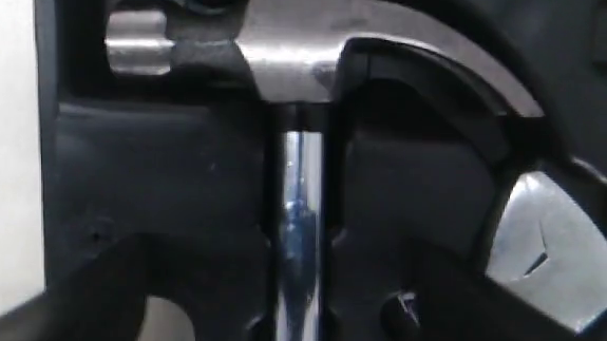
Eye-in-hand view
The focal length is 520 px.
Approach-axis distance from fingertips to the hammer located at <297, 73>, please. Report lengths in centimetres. 1.2 cm
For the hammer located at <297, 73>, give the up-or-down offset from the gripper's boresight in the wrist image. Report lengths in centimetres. up by 4.9 cm
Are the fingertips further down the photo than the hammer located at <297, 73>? yes
